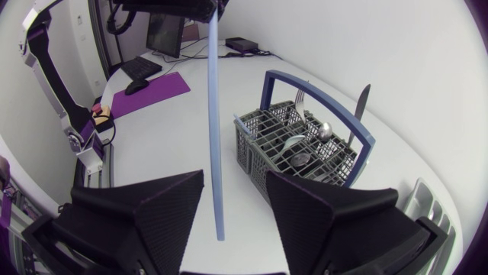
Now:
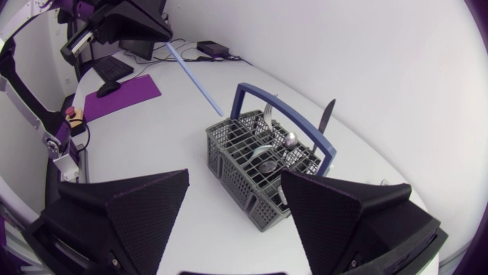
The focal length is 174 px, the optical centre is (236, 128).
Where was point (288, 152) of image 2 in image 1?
[322, 144]
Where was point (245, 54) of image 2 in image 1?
[275, 49]
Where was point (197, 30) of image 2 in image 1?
[224, 28]
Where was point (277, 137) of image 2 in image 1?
[311, 128]
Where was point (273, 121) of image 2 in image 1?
[305, 111]
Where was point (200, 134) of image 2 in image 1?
[229, 126]
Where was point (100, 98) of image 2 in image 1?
[128, 95]
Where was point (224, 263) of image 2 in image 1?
[247, 264]
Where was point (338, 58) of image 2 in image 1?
[368, 47]
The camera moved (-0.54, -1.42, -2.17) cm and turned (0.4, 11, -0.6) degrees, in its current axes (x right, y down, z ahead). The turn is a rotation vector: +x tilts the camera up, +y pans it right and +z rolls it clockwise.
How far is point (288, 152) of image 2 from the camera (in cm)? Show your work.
Match in image 1: (322, 144)
Lens distortion: too large to triangulate
Depth by eye ≈ 31.8 cm
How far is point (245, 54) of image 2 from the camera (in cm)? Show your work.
Match in image 1: (275, 49)
Lens distortion: too large to triangulate
Depth by eye ≈ 100.5 cm
